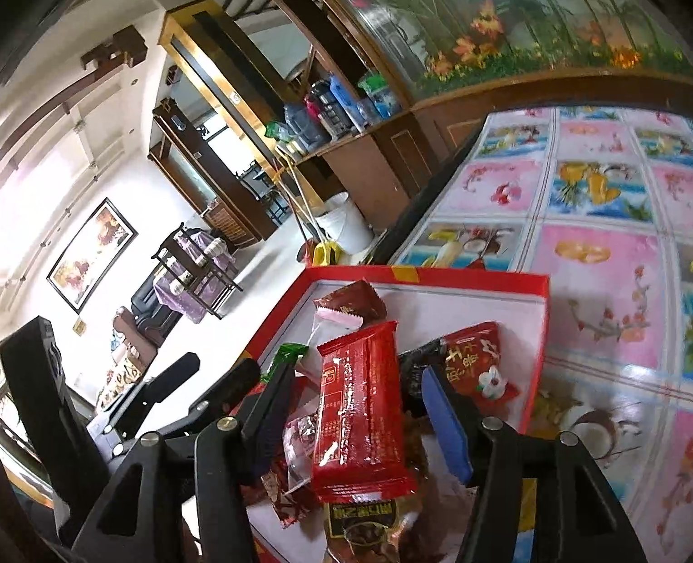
how far away is point (474, 164) from point (170, 215)
Measure in m.
Answer: 4.934 meters or so.
Distance from camera to point (233, 197): does it exceed 8 meters?
Answer: no
Find a long red packet. Give the pixel, then the depth in m.
Answer: (360, 408), 0.134 meters
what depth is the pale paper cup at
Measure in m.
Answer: The camera can't see the pale paper cup from here.
